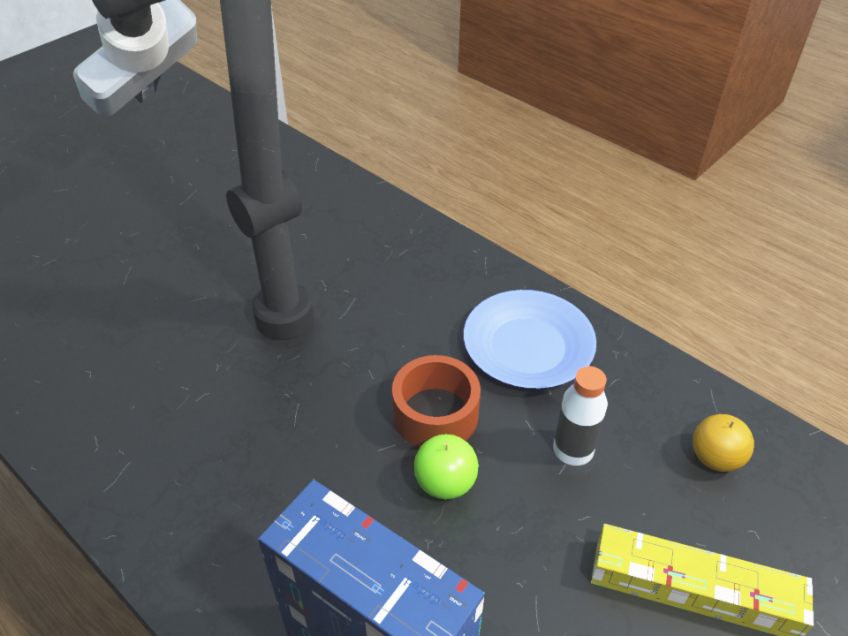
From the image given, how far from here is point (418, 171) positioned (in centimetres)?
227.1

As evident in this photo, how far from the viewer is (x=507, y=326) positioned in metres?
0.986

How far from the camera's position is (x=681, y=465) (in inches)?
33.55

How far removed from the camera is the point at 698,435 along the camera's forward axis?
2.731 feet

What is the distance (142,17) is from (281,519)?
551 mm

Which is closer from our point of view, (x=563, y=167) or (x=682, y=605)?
(x=682, y=605)

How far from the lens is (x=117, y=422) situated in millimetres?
888

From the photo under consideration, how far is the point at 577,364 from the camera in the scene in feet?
3.052

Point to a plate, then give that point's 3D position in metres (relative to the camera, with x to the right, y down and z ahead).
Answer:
(529, 338), at (0.130, 0.026, 0.972)

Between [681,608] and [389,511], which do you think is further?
[389,511]

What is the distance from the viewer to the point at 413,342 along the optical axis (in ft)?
3.192

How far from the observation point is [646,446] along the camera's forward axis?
868 mm

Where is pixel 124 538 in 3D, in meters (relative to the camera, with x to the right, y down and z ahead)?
(-0.300, 0.221, 0.791)

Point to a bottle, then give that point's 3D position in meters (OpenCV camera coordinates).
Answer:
[581,417], at (0.158, 0.099, 0.790)

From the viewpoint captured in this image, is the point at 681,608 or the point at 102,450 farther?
the point at 102,450

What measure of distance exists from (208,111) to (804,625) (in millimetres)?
1127

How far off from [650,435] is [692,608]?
7.83 inches

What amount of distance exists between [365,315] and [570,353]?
26.0 centimetres

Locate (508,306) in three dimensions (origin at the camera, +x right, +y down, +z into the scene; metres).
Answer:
(0.107, -0.014, 0.999)
